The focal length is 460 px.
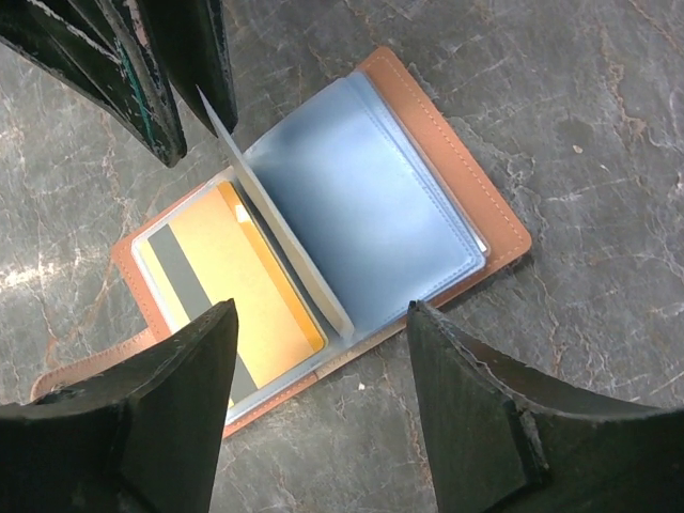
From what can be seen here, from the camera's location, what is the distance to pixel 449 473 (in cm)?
10.1

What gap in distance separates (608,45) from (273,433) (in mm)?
211

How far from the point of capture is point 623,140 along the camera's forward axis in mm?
182

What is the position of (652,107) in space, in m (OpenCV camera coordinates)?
(0.119, -0.057, 0.181)

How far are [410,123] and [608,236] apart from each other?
8.8 centimetres

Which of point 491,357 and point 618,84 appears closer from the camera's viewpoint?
point 491,357

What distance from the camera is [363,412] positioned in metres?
0.191

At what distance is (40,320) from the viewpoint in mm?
230

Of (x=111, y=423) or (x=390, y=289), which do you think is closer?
(x=111, y=423)

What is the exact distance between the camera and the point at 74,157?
23.5 centimetres

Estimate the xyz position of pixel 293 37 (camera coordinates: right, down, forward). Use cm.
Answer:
(-2.3, -10.2, 21.6)

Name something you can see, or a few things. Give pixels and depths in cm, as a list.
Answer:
- yellow credit card (218, 268): 19.8 cm

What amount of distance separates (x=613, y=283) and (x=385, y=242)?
8.8 cm

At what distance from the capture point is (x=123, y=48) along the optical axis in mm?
137

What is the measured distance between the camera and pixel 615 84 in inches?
7.25

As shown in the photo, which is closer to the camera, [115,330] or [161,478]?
[161,478]

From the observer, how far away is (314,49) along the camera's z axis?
21.3 centimetres

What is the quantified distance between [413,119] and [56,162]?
18.6cm
